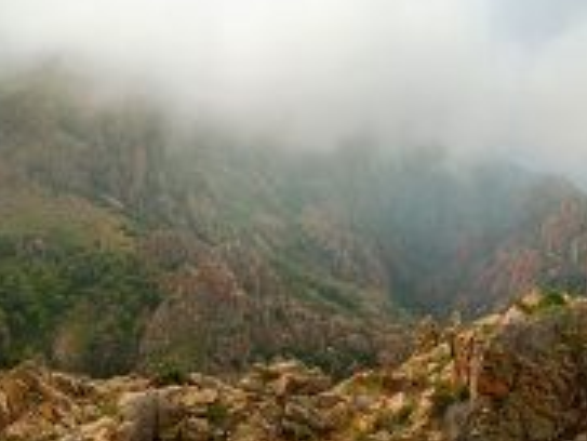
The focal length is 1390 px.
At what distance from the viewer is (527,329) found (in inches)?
2965

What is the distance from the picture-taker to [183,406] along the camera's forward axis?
71.9 metres

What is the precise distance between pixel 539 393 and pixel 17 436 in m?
28.7

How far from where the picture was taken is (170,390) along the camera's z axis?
243 feet

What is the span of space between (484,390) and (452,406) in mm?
1978

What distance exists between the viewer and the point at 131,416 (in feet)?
230

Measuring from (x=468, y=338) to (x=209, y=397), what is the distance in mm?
15265

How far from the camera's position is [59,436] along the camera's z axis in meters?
77.4

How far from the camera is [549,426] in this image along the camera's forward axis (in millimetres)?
72830

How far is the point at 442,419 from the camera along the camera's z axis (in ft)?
239

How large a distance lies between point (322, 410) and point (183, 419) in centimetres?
934

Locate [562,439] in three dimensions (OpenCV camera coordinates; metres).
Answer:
(14.20, 11.54, 72.68)

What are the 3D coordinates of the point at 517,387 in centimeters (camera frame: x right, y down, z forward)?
(1190, 886, 7326)

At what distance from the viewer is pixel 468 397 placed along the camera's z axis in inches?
2895

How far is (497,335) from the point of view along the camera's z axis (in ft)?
245

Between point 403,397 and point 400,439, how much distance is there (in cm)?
648

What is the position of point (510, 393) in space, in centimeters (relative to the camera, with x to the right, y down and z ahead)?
(1150, 917, 7299)
